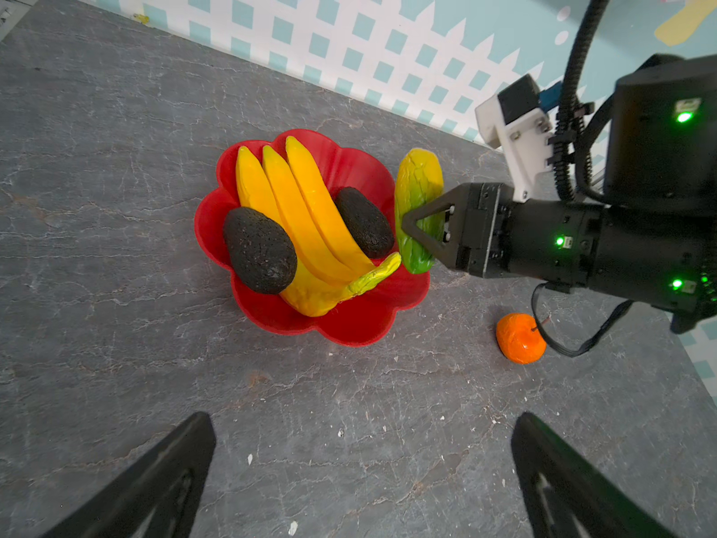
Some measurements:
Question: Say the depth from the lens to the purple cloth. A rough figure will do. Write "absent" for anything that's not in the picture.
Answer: absent

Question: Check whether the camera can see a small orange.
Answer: yes

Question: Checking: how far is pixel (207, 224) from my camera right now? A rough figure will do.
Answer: 278 millimeters

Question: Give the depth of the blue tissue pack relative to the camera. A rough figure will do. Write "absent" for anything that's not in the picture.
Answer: absent

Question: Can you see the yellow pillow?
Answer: no

